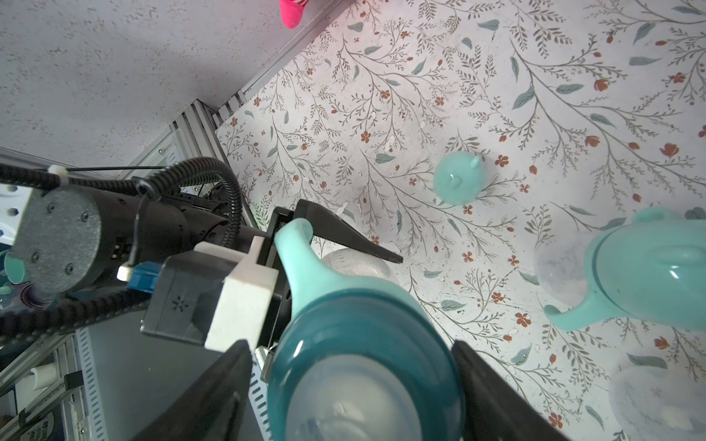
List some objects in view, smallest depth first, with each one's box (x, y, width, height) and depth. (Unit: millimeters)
clear plastic cup: [535, 232, 63, 75], 298 mm
teal teapot lid: [433, 151, 53, 54], 317 mm

